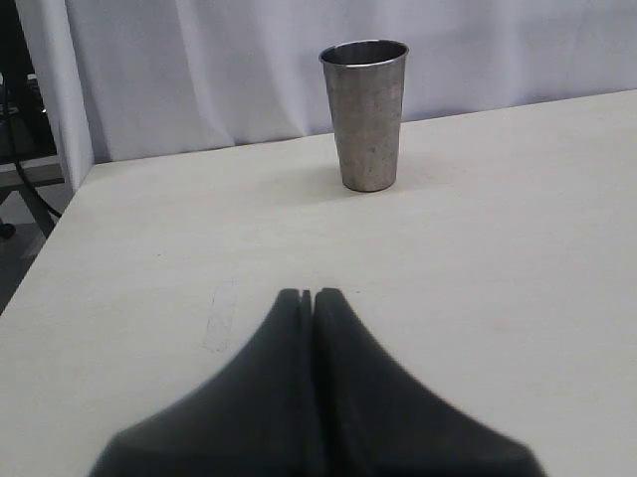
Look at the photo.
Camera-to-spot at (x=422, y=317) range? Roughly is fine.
37 centimetres
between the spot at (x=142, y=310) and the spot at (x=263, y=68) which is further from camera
the spot at (x=263, y=68)
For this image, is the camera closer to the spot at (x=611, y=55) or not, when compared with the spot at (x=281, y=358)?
no
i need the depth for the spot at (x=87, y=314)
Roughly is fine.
42 centimetres
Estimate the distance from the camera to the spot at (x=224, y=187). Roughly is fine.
59 centimetres
